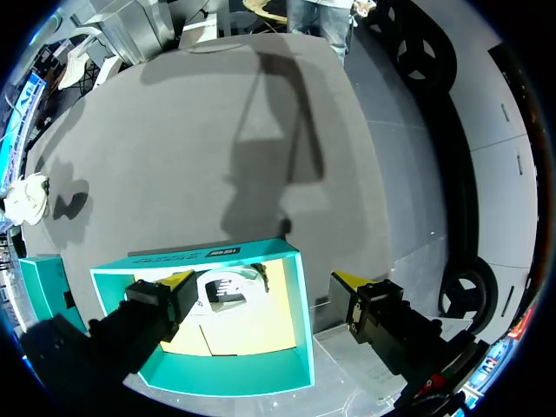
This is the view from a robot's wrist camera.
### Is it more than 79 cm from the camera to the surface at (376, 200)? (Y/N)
N

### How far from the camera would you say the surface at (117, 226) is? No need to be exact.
approx. 33 cm

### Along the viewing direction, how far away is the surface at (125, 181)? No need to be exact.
approx. 34 cm

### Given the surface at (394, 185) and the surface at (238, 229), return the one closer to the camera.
the surface at (238, 229)

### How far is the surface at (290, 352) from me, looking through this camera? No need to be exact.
approx. 34 cm

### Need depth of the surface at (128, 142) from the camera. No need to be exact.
approx. 34 cm

